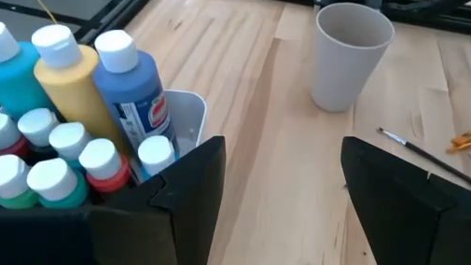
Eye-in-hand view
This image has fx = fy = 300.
If you're looking at the tall white cup seen at (355, 30) in the image and want to look at the blue bottle seen at (1, 68) next, which way do you shift your gaze, left or right?
a. left
b. right
-> a
To get the tall white cup seen at (355, 30) more centred, should the arm rotate the camera a bit right?
a. no
b. yes
-> b
To put the blue bottle seen at (1, 68) at the image centre by sliding the object itself, should it move left or right?
a. left
b. right
-> b
If a point cloud filter discards everything beyond a cutoff distance, which of the tall white cup seen at (355, 30) or the yellow bottle seen at (67, 62) could survive while the other is cut?
a. the yellow bottle
b. the tall white cup
-> a
Someone facing the camera is told to glance toward the yellow bottle seen at (67, 62). With 12 o'clock straight ahead, should they glance nearer 3 o'clock or 9 o'clock?
a. 3 o'clock
b. 9 o'clock
-> a
